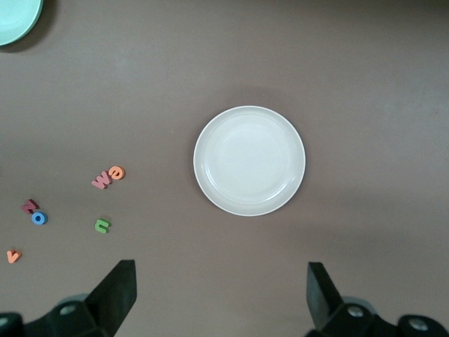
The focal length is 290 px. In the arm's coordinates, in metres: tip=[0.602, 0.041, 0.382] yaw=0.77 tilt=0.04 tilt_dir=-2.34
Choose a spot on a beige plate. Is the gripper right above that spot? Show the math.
Beige plate: pixel (249, 162)
Where the gripper would land: (243, 170)
Gap right in the image ≈ 0.012 m
Gap up in the image ≈ 0.015 m
Image right, in the arm's axes = (cos(yaw), sin(yaw)) = (cos(0.77), sin(0.77)) = (0.718, 0.696)
Image up, in the arm's axes = (-sin(yaw), cos(yaw)) = (-0.696, 0.718)
Move = gap right · image right + gap up · image up = 0.012 · (0.718, 0.696) + 0.015 · (-0.696, 0.718) = (-0.002, 0.019) m
Goal = tip + move = (0.602, 0.041) + (-0.002, 0.019) = (0.600, 0.060) m
Distance to move = √((-0.002)² + 0.019²) = 0.019 m
Lined up (within 0.02 m)? 0.019 < 0.02, so yes
